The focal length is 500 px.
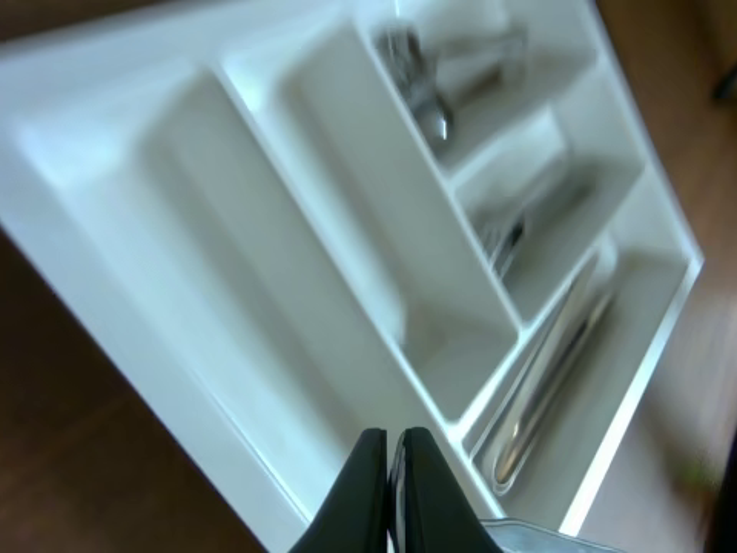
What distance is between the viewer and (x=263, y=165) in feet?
0.692

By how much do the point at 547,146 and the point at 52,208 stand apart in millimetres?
363

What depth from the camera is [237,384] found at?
233 millimetres

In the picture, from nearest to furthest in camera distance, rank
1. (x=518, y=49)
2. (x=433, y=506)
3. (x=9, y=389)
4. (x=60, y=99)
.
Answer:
(x=433, y=506), (x=60, y=99), (x=9, y=389), (x=518, y=49)

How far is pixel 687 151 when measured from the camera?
0.599 metres

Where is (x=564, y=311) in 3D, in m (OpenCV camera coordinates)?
(0.156, 0.027, 0.387)

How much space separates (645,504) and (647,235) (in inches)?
9.59

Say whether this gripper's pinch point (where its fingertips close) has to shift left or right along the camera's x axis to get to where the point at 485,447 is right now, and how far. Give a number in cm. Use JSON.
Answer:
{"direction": "right", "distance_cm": 6.9}

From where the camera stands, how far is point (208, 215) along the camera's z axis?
236 mm

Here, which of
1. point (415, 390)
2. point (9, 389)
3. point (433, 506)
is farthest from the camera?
point (415, 390)

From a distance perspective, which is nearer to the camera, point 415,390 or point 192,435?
point 192,435

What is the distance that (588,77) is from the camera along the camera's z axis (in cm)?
39.9

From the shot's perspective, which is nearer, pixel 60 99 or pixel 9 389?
pixel 60 99

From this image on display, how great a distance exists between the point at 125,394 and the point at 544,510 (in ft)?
0.779

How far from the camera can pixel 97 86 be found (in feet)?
0.577

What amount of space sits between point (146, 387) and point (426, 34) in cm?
28.6

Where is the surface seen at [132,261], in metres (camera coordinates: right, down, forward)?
(-0.098, -0.006, 0.215)

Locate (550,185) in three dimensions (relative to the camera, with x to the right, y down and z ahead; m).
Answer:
(0.150, -0.075, 0.402)

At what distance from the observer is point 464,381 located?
10.68 inches

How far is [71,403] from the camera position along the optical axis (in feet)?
0.650

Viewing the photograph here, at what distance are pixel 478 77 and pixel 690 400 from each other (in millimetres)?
410

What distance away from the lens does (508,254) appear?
33.1 centimetres

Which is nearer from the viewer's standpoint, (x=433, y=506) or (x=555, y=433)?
(x=433, y=506)

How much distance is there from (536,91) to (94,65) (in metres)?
0.296

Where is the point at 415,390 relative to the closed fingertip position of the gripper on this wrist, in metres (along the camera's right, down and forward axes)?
(0.017, 0.020, 0.139)

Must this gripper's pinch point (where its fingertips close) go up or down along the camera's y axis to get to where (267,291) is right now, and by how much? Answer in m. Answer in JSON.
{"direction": "up", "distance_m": 0.027}

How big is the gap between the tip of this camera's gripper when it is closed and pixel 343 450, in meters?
0.175
